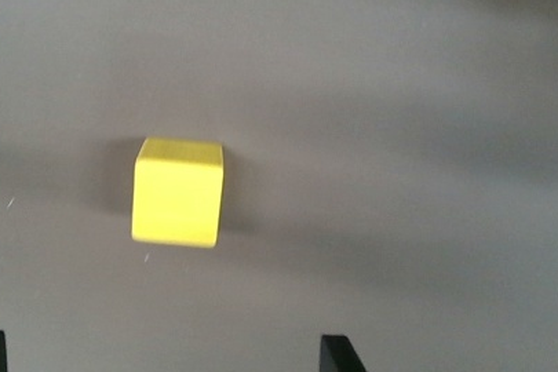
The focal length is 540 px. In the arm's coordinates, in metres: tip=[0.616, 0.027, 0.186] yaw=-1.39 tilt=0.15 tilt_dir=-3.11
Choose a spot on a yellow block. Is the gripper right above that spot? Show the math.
Yellow block: pixel (179, 172)
Spot straight below the gripper: (187, 191)
Error right in the picture ≈ -0.004 m
Error up in the picture ≈ 0.011 m
Picture right, in the arm's axes = (cos(yaw), sin(yaw)) = (cos(-1.39), sin(-1.39)) = (0.180, -0.984)
Picture up, in the arm's axes = (-sin(yaw), cos(yaw)) = (0.984, 0.180)
Move = error right × picture right + error up × picture up = -0.004 × (0.180, -0.984) + 0.011 × (0.984, 0.180) = (0.010, 0.006) m
New position = tip + move = (0.616, 0.027) + (0.010, 0.006) = (0.626, 0.033) m
Distance to move = √(0.010² + 0.006²) = 0.012 m
Lined up (within 0.02 m)? 0.012 < 0.02, so yes
